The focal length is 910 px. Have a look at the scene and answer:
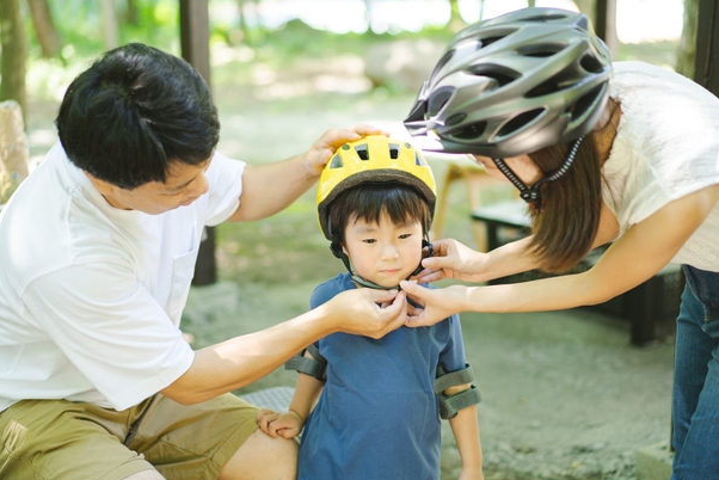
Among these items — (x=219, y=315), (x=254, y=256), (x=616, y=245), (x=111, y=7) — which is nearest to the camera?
(x=616, y=245)

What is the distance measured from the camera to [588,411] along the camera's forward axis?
473cm

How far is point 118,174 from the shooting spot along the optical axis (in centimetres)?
231

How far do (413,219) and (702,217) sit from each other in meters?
0.79

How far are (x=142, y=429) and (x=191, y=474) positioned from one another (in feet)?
0.68

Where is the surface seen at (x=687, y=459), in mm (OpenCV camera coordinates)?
(867, 580, 2388)

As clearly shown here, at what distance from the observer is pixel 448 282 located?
6849mm

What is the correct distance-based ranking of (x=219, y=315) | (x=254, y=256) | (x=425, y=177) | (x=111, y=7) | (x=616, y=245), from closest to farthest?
(x=616, y=245), (x=425, y=177), (x=219, y=315), (x=254, y=256), (x=111, y=7)

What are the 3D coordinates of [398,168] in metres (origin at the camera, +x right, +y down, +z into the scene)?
(0.11, -0.20, 2.53)

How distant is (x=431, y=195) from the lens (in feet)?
8.54

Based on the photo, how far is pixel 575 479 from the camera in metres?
3.92

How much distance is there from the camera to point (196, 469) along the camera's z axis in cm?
281

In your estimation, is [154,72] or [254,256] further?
[254,256]

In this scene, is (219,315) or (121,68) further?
(219,315)

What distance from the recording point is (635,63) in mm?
2395

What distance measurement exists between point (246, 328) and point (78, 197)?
11.3ft

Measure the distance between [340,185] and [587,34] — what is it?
77cm

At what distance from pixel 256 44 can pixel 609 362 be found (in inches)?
672

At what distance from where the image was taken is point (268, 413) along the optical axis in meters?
2.87

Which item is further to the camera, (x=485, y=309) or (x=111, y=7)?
(x=111, y=7)

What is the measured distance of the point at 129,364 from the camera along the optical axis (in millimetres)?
2435

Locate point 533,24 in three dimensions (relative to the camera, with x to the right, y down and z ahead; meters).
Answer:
(0.42, -0.52, 2.22)

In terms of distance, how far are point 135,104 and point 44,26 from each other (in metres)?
12.7
